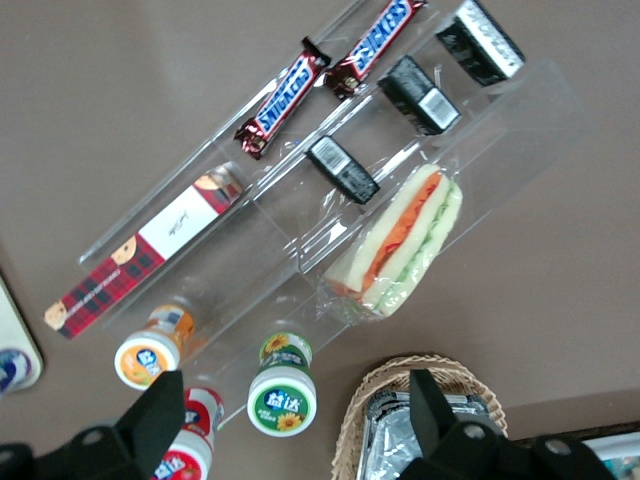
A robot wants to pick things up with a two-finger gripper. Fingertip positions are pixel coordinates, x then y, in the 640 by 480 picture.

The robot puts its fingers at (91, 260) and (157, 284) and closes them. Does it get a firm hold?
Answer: Yes

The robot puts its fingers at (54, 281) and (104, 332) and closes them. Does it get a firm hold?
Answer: No

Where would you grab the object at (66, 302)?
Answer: [[126, 232], [166, 273]]

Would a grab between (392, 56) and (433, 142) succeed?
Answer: Yes

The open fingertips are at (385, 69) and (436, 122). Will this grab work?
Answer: No

